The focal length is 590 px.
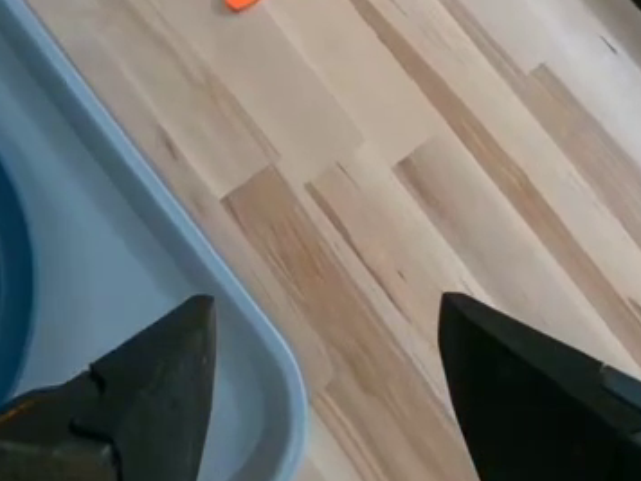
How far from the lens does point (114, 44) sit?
33.6cm

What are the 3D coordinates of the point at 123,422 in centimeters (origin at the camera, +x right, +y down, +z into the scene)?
(-2.1, 1.9, 6.0)

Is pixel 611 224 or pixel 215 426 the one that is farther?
pixel 611 224

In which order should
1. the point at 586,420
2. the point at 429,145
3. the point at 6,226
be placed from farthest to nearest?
the point at 429,145, the point at 6,226, the point at 586,420

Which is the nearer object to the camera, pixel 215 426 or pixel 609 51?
pixel 215 426

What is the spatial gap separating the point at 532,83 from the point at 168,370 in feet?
1.10

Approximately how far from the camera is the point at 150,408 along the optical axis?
0.07m

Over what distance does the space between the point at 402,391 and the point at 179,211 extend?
0.16 meters

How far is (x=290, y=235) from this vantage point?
336 mm

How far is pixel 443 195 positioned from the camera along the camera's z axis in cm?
34.6

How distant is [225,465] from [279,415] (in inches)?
1.63

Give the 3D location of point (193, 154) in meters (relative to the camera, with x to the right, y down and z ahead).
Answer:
(-0.074, -0.050, 0.335)

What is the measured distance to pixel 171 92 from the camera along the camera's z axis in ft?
1.10

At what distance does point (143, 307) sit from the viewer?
1.062 feet

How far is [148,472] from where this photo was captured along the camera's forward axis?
0.220ft

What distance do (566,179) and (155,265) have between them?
0.24 m

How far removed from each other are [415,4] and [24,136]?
0.24m

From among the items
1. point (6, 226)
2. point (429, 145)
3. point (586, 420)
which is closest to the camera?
point (586, 420)

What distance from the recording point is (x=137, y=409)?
0.209 ft

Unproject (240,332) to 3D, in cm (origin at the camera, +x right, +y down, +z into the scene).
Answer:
(-4.4, 5.0, 31.9)

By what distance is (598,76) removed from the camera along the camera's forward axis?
0.36 m

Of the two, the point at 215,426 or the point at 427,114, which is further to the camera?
the point at 427,114

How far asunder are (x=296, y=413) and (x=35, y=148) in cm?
20.9
